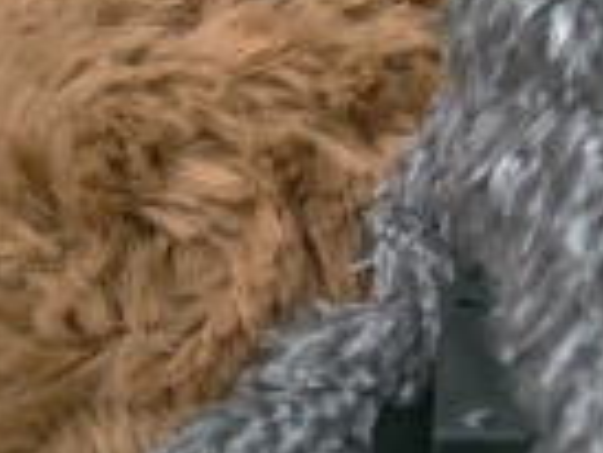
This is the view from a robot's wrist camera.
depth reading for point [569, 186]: 0.084 meters
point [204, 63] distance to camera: 0.141 meters
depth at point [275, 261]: 0.130 meters
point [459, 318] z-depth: 0.092 meters
